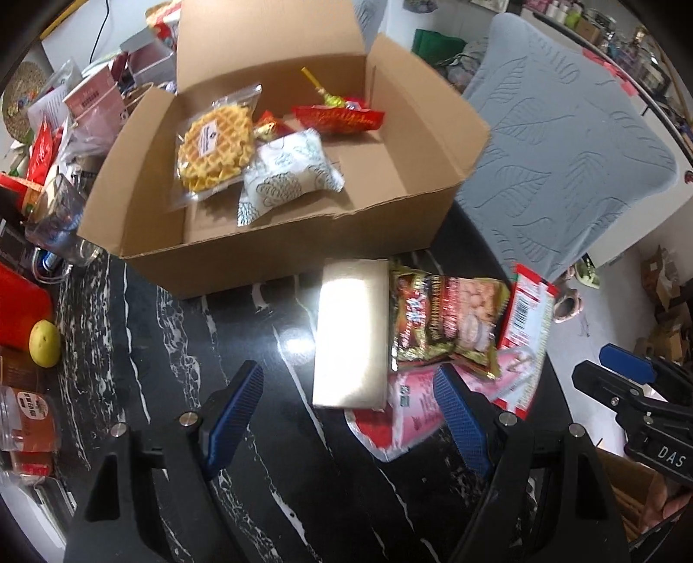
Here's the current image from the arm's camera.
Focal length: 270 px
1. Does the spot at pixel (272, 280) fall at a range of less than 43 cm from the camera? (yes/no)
yes
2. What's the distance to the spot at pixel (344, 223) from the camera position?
15 cm
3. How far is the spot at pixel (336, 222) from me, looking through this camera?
15 cm
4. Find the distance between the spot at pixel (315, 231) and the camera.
15 cm
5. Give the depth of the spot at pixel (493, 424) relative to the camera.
7 cm
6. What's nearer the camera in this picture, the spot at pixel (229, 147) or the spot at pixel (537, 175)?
the spot at pixel (229, 147)
